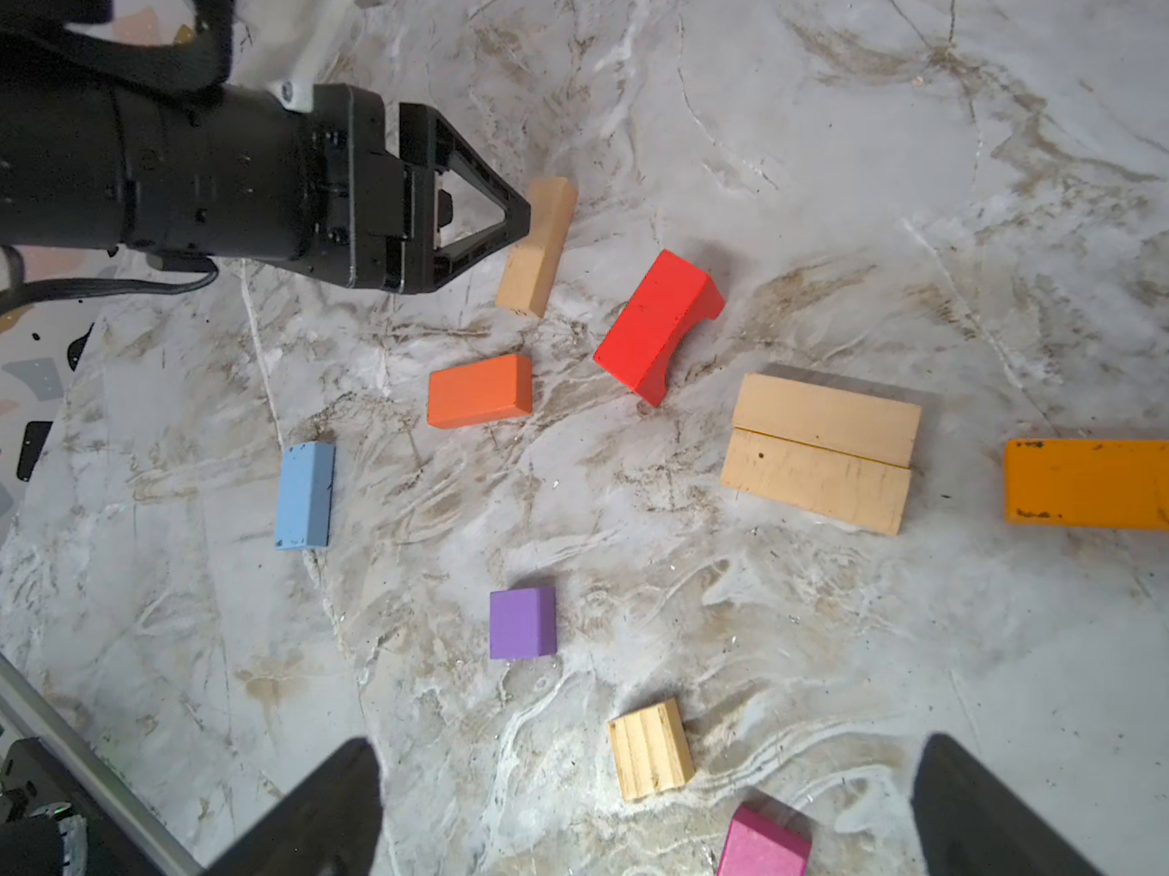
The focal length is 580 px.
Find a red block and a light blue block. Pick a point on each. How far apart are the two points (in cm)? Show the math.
Red block: pixel (675, 301), depth: about 26.5 cm
Light blue block: pixel (309, 461), depth: about 35.5 cm
Difference across the image: about 23.2 cm
Depth difference = 35.5 - 26.5 = 9.0 cm
Total distance = sqrt(difference across the image^2 + depth difference^2) = sqrt(23.2^2 + 9.0^2) = 24.9 cm
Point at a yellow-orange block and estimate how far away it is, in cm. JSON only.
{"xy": [1093, 483], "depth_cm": 20.4}
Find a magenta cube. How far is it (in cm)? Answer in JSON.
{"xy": [767, 855], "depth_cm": 21.7}
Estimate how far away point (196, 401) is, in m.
0.436
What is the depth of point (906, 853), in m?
0.214
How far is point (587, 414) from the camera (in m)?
0.304
